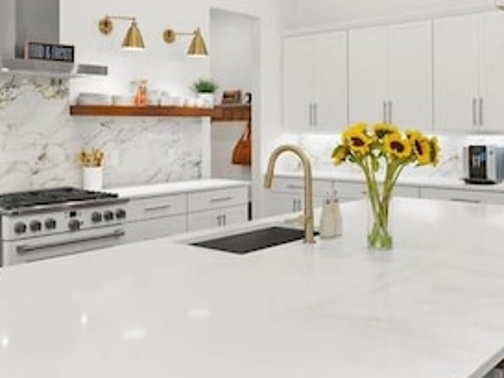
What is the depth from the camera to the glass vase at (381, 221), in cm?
249.8
